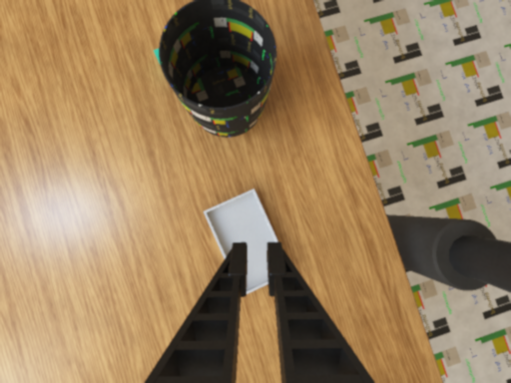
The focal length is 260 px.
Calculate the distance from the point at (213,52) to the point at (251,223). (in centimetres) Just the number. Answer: 21.7
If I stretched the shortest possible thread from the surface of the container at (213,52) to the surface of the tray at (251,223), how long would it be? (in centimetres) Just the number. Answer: 7.3
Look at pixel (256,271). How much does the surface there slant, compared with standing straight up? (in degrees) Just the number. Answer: 90
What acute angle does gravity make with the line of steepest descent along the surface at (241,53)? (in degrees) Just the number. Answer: 4
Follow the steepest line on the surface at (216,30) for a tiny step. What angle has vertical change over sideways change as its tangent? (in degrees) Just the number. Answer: 89
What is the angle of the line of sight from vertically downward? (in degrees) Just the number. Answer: 4
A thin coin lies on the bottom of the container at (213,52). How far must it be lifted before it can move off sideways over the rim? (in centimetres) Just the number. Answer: 10.8
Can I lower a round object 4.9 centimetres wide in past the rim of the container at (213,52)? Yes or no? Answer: yes
